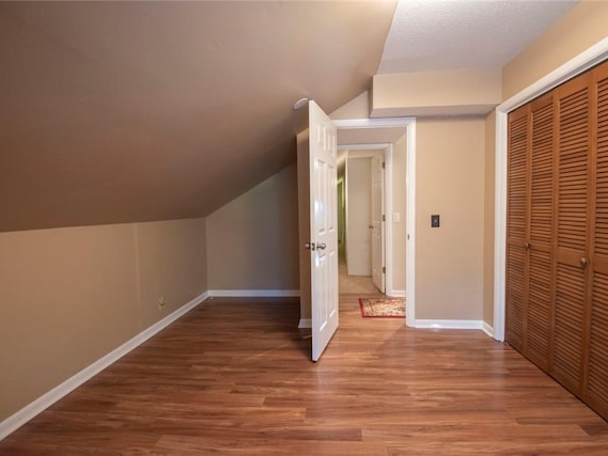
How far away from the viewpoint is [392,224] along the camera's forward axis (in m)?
3.71

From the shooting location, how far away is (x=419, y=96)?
2.33 metres

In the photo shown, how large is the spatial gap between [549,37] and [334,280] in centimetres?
230

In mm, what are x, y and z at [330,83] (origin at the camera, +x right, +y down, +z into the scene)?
(205, -1075, 2148)

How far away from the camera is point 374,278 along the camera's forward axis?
14.5 ft

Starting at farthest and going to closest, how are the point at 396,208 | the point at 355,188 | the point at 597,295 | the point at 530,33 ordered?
the point at 355,188
the point at 396,208
the point at 530,33
the point at 597,295

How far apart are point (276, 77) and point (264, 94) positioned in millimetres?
146

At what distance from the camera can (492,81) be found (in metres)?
2.28

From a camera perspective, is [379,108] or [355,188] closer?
[379,108]

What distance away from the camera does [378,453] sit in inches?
52.7

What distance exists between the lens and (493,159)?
7.89ft

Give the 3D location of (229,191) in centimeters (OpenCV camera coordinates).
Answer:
(-87, -43, 343)

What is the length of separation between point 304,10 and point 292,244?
9.27 feet

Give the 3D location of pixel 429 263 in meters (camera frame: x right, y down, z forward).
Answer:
(1.18, 0.33, 2.67)

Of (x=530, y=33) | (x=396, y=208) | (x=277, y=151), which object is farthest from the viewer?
(x=396, y=208)

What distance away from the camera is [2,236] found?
5.10ft

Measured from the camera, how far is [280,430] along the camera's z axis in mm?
1508

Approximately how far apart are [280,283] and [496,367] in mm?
2595

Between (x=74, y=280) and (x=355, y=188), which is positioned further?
(x=355, y=188)

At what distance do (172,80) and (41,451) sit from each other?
188 centimetres

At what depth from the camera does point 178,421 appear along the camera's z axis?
5.29ft

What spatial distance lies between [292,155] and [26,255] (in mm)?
2448

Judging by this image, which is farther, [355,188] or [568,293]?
[355,188]
